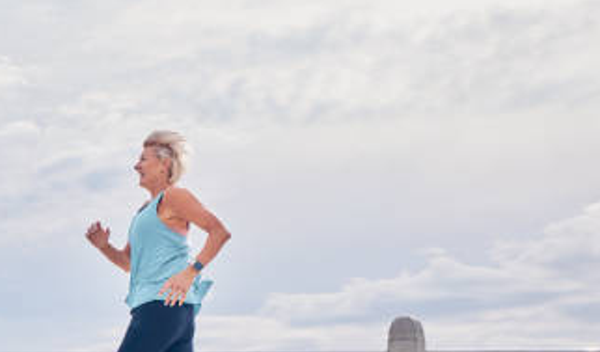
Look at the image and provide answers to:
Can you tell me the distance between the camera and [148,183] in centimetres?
475

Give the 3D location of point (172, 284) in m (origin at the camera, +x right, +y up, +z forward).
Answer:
(-0.60, -0.50, 4.34)

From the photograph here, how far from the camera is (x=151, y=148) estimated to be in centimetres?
477

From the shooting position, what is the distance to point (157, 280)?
14.6ft

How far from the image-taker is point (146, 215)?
4.59 meters

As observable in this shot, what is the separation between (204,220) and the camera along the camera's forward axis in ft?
14.7

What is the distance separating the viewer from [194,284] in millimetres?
4567

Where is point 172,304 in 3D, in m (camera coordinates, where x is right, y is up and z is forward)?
(-0.60, -0.61, 4.38)

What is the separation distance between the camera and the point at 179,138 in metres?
4.82

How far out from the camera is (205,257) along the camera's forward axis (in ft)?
14.5

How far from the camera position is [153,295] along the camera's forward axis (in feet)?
14.4
